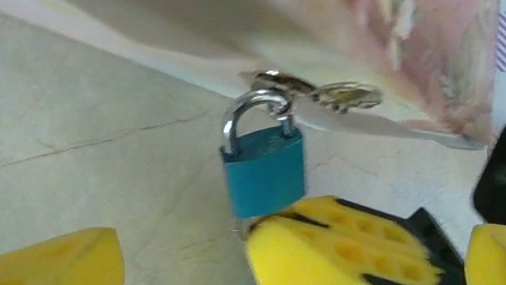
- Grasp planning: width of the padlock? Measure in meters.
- 0.024 m.
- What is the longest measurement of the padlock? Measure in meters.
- 0.036 m.
